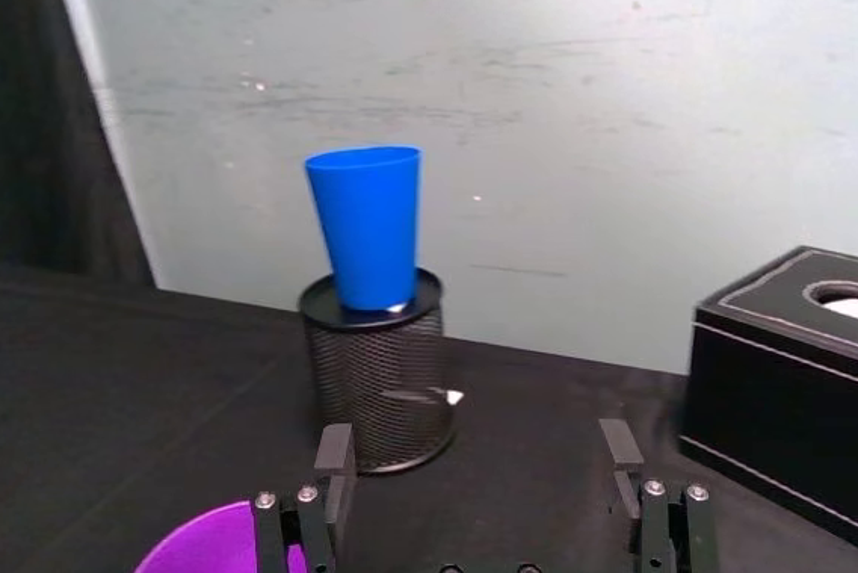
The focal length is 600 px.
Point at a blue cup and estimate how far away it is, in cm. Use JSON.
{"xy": [363, 188], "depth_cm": 29.7}
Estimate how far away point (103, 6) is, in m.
0.912
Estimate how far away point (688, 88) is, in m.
0.586
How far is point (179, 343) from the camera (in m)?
0.511
